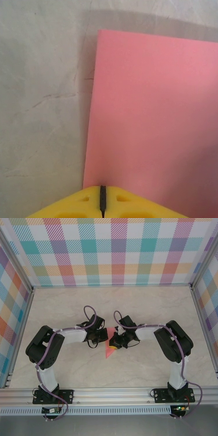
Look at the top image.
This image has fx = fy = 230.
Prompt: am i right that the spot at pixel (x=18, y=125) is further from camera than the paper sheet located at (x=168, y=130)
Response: No

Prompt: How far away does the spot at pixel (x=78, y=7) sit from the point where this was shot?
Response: Roughly 8 centimetres from the viewpoint.

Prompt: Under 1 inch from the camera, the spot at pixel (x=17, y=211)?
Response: No

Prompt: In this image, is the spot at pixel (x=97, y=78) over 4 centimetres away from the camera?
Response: Yes

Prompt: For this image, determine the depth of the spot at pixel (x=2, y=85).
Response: Estimated at 7 centimetres.

